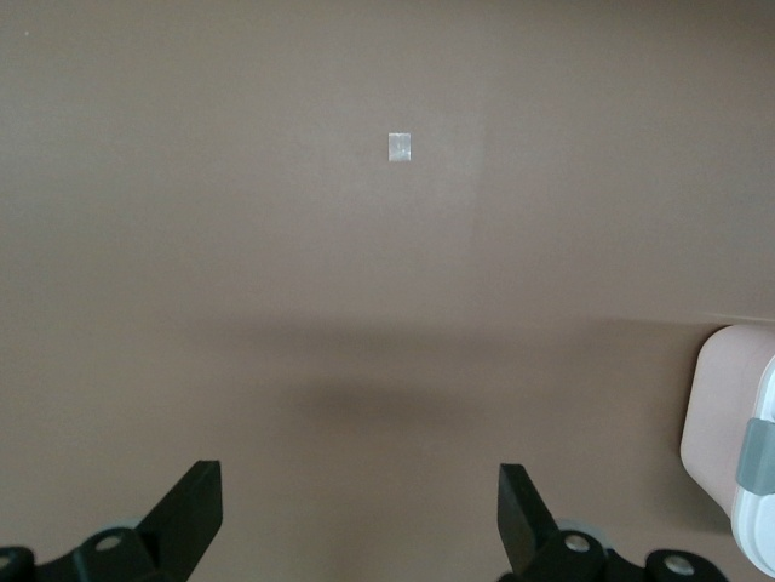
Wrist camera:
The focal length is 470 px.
In the left-right direction, the box @ [733, 418] is displaced from the claw by 33.6 cm right.
Ignoring sideways offset, the box @ [733, 418] is ahead of the fingertips along the gripper's pointing direction by 27.4 cm.
